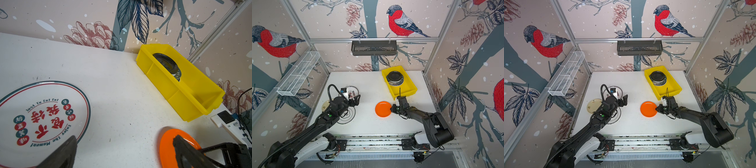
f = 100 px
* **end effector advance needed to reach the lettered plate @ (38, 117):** 4.7 inches.
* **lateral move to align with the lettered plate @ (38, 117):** Left by 8.1 inches.
